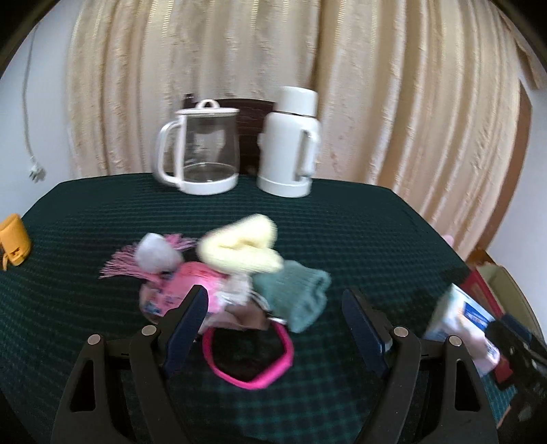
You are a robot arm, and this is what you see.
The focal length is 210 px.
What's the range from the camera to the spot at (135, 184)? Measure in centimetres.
44.0 cm
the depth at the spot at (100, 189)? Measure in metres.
0.404 m
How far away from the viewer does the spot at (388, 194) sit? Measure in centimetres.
58.0 cm
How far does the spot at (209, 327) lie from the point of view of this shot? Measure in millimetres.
186 mm
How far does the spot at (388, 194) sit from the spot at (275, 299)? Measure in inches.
21.5 in
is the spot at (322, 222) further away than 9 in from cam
Yes
